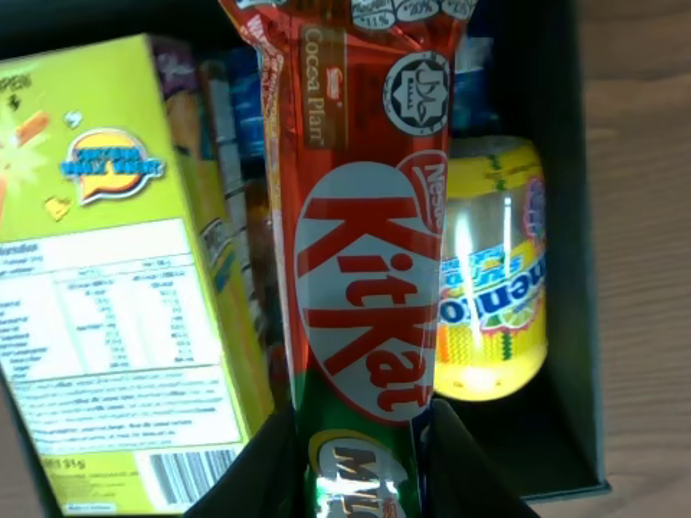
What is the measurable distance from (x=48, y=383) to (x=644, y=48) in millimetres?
264

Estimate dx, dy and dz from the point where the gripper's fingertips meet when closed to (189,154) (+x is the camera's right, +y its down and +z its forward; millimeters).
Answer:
(-47, -64, 42)

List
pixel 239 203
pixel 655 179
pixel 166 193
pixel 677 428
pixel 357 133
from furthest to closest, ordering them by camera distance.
pixel 677 428 > pixel 655 179 > pixel 239 203 > pixel 166 193 > pixel 357 133

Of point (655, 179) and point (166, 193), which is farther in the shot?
point (655, 179)

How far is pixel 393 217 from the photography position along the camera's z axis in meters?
0.069

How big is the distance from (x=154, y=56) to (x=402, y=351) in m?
0.106

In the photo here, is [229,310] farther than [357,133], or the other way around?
[229,310]

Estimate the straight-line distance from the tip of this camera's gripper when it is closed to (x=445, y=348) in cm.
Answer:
7.9

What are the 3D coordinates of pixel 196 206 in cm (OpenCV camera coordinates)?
(-4.3, -1.5, 13.7)

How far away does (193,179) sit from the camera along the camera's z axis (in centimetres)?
13.8

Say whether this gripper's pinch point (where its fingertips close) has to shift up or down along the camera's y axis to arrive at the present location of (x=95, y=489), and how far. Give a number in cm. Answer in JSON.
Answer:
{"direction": "down", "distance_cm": 4.4}

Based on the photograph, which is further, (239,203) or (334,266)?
(239,203)

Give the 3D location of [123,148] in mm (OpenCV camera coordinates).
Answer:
(-61, -30, 130)

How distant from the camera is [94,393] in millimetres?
150

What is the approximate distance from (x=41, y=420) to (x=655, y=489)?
0.287m

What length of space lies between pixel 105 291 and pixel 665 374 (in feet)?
0.828

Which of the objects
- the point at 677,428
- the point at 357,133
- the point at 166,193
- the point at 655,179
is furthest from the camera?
the point at 677,428

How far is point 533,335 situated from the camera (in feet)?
0.551

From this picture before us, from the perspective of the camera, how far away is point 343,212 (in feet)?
0.228

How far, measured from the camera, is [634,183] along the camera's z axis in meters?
0.209

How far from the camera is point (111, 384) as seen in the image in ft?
0.489

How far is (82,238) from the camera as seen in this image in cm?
13.7

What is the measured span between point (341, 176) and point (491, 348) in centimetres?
11.8

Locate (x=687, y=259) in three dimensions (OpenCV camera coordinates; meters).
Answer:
(0.163, 0.000, 0.215)

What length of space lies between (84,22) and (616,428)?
0.284 meters

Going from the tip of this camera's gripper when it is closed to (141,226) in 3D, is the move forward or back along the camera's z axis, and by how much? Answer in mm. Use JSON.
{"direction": "forward", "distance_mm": 40}

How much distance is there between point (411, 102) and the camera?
0.219 feet
